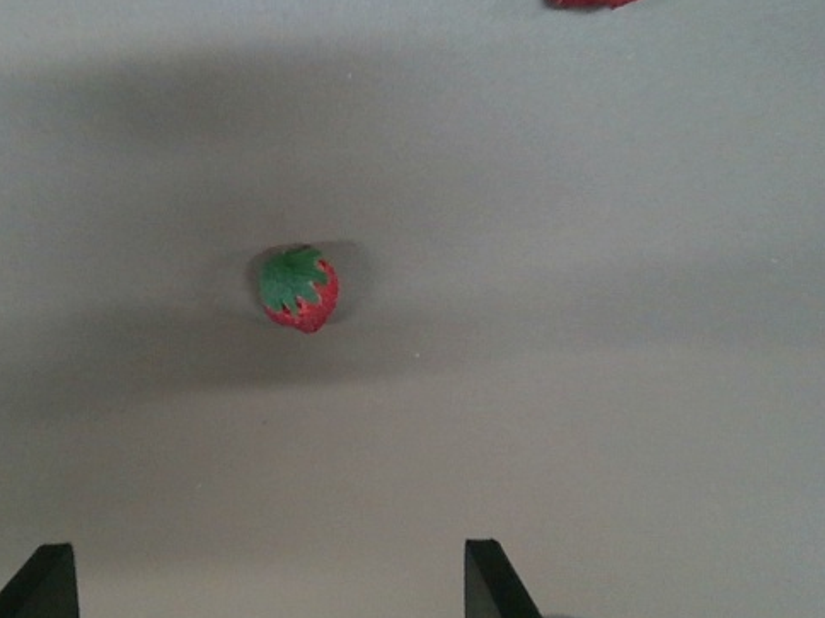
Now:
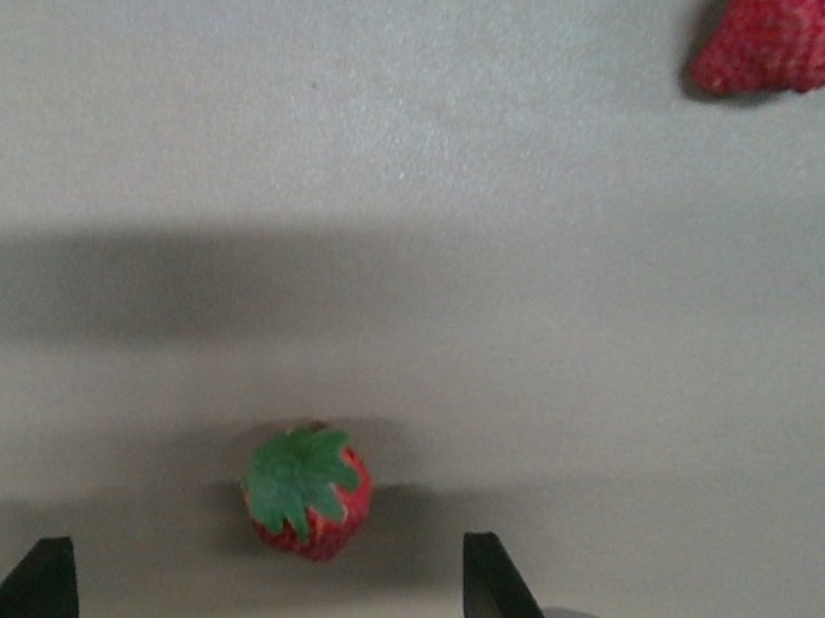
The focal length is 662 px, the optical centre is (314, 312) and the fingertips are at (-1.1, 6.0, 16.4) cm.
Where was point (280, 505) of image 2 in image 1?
[279, 295]
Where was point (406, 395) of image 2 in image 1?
[362, 226]
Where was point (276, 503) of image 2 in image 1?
[277, 294]
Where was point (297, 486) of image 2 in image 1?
[288, 283]
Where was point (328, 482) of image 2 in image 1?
[308, 281]
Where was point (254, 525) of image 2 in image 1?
[264, 307]
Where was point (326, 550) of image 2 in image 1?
[312, 324]
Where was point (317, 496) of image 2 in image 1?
[302, 289]
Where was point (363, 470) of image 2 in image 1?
[332, 273]
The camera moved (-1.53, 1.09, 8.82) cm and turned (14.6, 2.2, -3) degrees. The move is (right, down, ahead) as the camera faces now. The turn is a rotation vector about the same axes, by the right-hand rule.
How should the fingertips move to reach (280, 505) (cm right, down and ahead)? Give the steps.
Same point in image 1: (279, 295)
Lens distortion: small
With the camera's turn undone = (279, 295) rotated by (-14.6, -2.2, 3) degrees = (249, 464)
Parallax in y = 464 - 505 = -41 px
Pixels from centre = 464 - 312 = 152 px
Depth = (focal length · move down - pixels from centre · move ahead) / parallax = (662 · 1.09 - 152 · 8.82) / (-41) = (721.58 - 1340.64) / (-41) = -619.06 / (-41) = 15.1 cm
Right of the camera = (x - centre x) · depth / focal length = (280 - 314) · 15.1 / 662 = -0.8 cm
Down from the camera = (y - centre y) · depth / focal length = (505 - 312) · 15.1 / 662 = 4.4 cm
Offset = (right, down, depth) - fingertips = (-0.8, 4.4, 15.1) - (-1.1, 6.0, 16.4) = (0.3, -1.6, -1.3) cm
Between the fingers? maybe
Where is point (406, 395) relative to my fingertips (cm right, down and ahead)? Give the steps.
Same point in image 1: (362, 226)
Lens distortion: small
With the camera's turn undone = (362, 226) rotated by (-14.6, -2.2, 3) degrees = (336, 398)
Parallax in x = 336 - 406 = -70 px
Pixels from centre = 336 - 314 = 22 px
Depth = (focal length · move right - pixels from centre · move ahead) / parallax = (662 · (-1.53) - 22 · 8.82) / (-70) = (-1012.86 - 194.04) / (-70) = -1206.9 / (-70) = 17.2 cm
Right of the camera = (x - centre x) · depth / focal length = (406 - 314) · 17.2 / 662 = 2.4 cm
Down from the camera = (y - centre y) · depth / focal length = (395 - 312) · 17.2 / 662 = 2.2 cm
Offset = (right, down, depth) - fingertips = (2.4, 2.2, 17.2) - (-1.1, 6.0, 16.4) = (3.5, -3.8, 0.8) cm
Between the fingers? no
